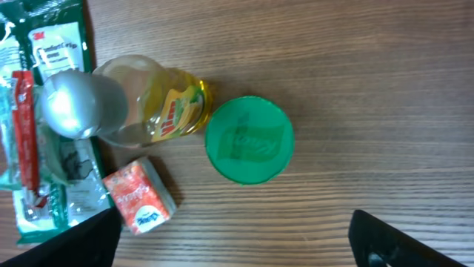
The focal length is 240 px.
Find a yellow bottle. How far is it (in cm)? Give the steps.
Position in the image: (168, 95)
Endpoints: (149, 58), (159, 140)
Size in the image = sqrt((159 - 149)^2 + (140 - 58)^2) = 83 px
Actual size ≈ 5.6 cm
Distance from the camera = focal length * actual size / size in the image = 240 * 5.6 / 83 = 16.2 cm
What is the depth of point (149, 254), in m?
0.29
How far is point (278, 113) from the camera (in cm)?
16.8
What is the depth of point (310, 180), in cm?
25.2
